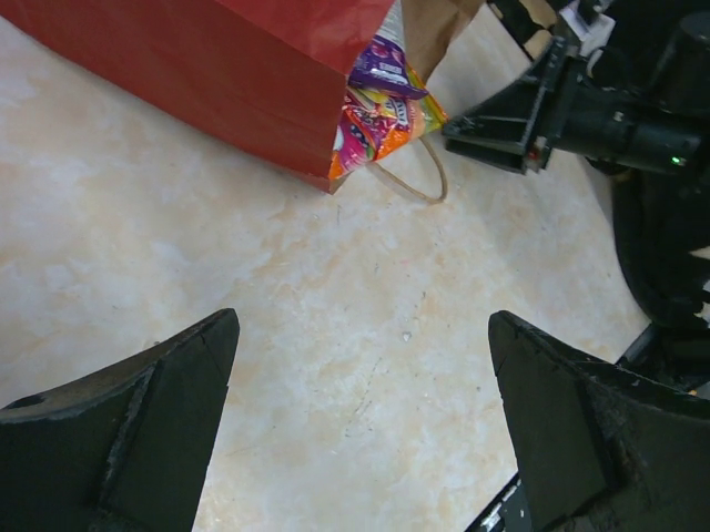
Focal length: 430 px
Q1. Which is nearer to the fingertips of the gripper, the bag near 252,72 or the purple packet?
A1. bag

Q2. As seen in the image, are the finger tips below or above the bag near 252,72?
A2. below

